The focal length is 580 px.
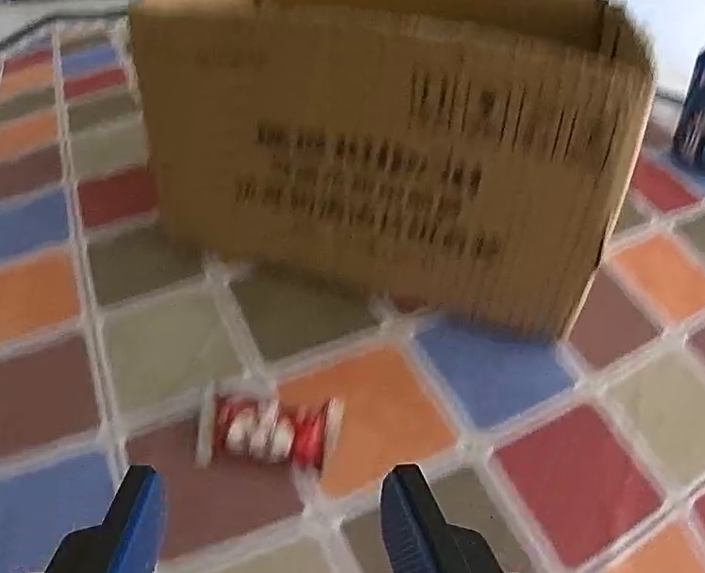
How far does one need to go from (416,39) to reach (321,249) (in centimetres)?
12.5

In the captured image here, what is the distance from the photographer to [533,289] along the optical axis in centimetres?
26.7

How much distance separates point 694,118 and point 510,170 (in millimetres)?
302

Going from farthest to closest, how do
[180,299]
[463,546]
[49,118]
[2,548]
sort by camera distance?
1. [49,118]
2. [180,299]
3. [2,548]
4. [463,546]

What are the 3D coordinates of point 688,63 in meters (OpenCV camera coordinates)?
(0.876, -0.572, 1.236)

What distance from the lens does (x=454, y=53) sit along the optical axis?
203 millimetres

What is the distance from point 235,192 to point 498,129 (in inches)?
5.35

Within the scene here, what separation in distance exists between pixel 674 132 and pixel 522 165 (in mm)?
371

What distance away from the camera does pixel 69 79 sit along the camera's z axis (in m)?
0.538

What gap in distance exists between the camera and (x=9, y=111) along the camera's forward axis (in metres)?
0.491

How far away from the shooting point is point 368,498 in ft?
0.761

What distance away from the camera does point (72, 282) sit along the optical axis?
0.317 meters

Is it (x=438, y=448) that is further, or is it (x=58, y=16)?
(x=58, y=16)

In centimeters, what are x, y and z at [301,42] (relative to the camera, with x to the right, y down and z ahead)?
(-1.8, -9.8, 21.9)

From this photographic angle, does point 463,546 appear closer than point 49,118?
Yes

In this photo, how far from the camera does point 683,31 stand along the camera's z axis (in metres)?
1.189

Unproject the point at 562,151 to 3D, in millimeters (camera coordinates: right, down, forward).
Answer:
(83, -53, 215)

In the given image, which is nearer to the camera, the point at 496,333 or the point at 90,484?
the point at 90,484

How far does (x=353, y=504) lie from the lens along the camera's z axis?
229 mm

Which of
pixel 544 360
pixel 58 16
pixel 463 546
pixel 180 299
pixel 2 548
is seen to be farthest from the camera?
pixel 58 16

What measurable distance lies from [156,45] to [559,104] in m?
0.174

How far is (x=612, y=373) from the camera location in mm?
282

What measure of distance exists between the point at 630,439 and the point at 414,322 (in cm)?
12.7
